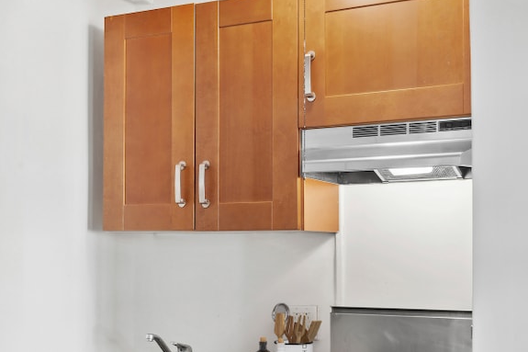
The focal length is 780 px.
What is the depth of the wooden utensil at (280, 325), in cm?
300.4
